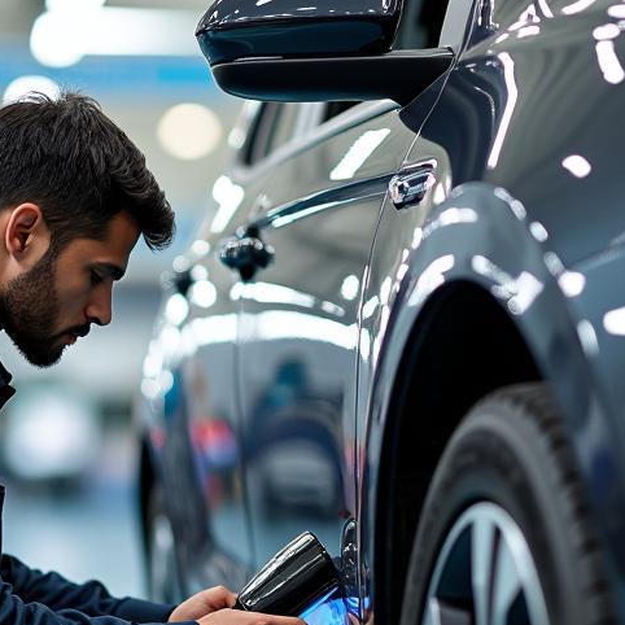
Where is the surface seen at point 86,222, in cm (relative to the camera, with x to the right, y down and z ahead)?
(-31, -12, 265)

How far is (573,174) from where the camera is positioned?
5.33ft

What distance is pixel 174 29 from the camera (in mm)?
17668

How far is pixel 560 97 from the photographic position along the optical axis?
1723mm

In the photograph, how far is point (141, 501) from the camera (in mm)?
4045

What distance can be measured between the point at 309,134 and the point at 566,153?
4.52 feet

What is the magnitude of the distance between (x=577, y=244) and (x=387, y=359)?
480mm

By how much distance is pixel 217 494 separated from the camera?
3092 mm

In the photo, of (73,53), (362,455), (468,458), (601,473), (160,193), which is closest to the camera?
(601,473)

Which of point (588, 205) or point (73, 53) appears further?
point (73, 53)

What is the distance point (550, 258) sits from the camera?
62.6 inches

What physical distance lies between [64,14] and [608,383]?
542 inches

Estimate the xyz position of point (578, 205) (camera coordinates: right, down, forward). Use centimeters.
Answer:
(21, -9, 160)

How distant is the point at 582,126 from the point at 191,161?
96.4 feet

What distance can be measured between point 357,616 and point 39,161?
808 millimetres

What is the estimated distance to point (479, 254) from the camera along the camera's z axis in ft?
5.77

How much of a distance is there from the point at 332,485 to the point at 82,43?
14.3 metres

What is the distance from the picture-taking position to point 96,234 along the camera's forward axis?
2.66 m

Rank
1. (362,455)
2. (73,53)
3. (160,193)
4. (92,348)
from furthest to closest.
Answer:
(92,348), (73,53), (160,193), (362,455)

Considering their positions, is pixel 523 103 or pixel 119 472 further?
pixel 119 472

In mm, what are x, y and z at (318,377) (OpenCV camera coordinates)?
(7, 80, 2392)

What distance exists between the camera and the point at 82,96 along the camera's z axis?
9.23 ft
